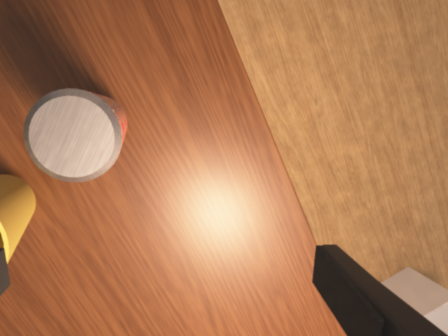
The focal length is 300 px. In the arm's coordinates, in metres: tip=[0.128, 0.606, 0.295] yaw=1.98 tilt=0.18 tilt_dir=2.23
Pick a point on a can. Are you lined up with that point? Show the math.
Can: pixel (74, 134)
Where the gripper would land: (143, 159)
Error right in the image ≈ -0.041 m
Error up in the image ≈ 0.039 m
Image right, in the arm's axes = (cos(yaw), sin(yaw)) = (cos(1.98), sin(1.98)) = (-0.398, 0.917)
Image up, in the arm's axes = (-sin(yaw), cos(yaw)) = (-0.917, -0.398)
Move = error right × image right + error up × image up = -0.041 × (-0.398, 0.917) + 0.039 × (-0.917, -0.398) = (-0.019, -0.053) m
Goal = tip + move = (0.128, 0.606) + (-0.019, -0.053) = (0.109, 0.553) m
Distance to move = √((-0.019)² + (-0.053)²) = 0.056 m
Lined up (within 0.02 m)? 0.056 ≥ 0.02, so no
